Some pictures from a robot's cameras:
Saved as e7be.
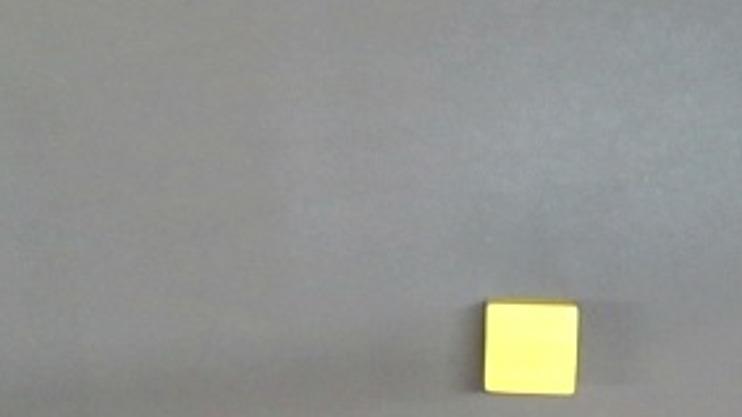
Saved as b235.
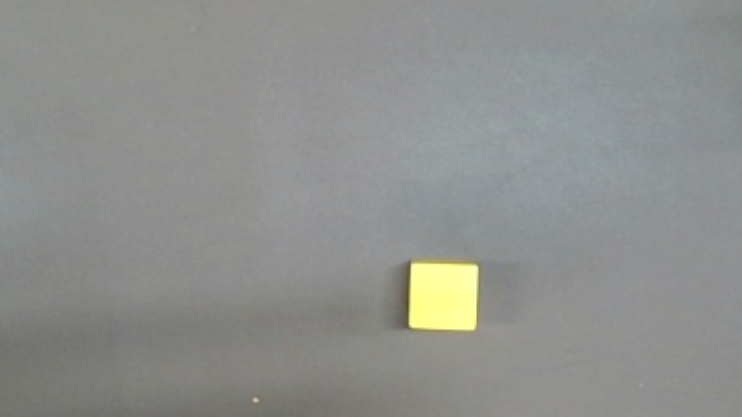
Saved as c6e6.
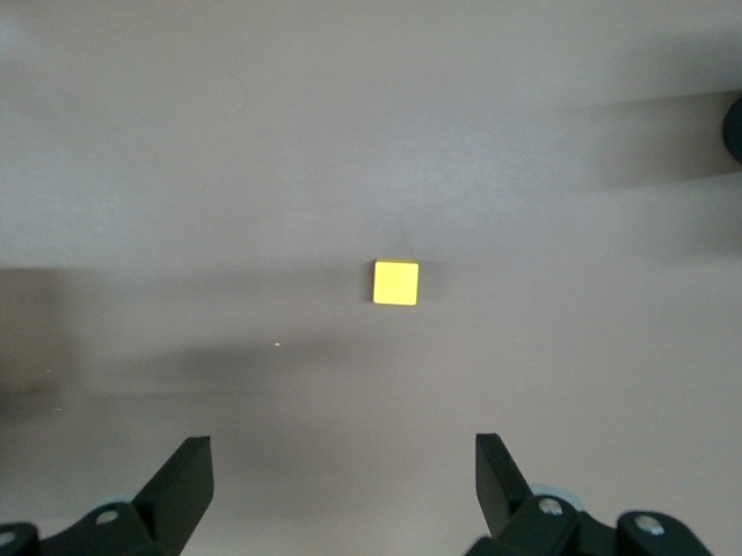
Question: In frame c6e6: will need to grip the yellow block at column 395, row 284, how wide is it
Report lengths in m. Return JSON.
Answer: {"estimate_m": 0.054}

